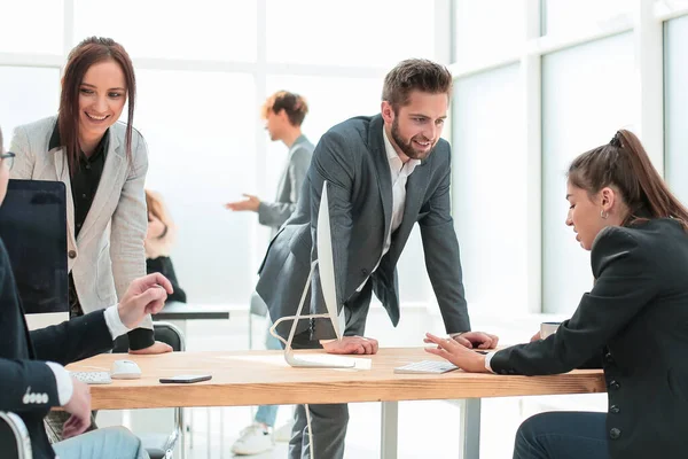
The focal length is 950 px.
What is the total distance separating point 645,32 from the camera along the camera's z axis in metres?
4.66

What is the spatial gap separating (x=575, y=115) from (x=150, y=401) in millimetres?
4008

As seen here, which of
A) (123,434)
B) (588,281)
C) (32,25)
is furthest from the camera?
(32,25)

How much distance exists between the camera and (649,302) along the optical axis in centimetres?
217

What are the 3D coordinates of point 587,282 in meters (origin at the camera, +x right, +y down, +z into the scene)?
(1.38, 0.30, 5.39)

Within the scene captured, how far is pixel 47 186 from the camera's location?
2.44m

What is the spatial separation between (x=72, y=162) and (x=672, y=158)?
302cm

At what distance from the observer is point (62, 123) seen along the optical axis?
2.65m

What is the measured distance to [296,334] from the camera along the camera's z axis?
302 centimetres

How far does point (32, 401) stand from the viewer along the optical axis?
1446mm

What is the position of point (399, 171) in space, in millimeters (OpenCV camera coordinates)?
(168, -175, 2889)

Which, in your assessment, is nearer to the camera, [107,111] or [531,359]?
[531,359]

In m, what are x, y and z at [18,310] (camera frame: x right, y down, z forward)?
(-0.53, 0.13, 1.56)

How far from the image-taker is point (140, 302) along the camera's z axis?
6.73 feet

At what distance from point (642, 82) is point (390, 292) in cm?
228

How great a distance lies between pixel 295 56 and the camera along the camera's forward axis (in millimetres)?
7180

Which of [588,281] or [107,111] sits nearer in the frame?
[107,111]

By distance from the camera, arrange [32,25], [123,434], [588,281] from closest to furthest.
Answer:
[123,434]
[588,281]
[32,25]

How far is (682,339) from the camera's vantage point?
2139mm

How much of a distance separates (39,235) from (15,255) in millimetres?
77

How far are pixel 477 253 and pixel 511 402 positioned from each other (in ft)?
4.58

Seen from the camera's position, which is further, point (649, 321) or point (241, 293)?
point (241, 293)

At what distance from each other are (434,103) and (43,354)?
1305 mm
